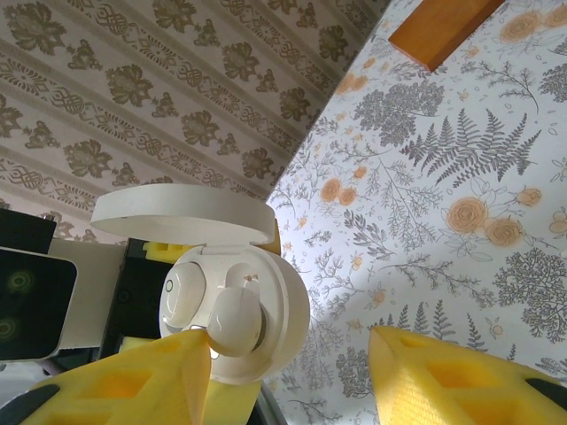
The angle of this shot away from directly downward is 56 deg.
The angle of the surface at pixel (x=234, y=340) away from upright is 35 deg.
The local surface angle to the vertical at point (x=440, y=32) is 90 deg.
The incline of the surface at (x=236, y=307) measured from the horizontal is 51 deg.
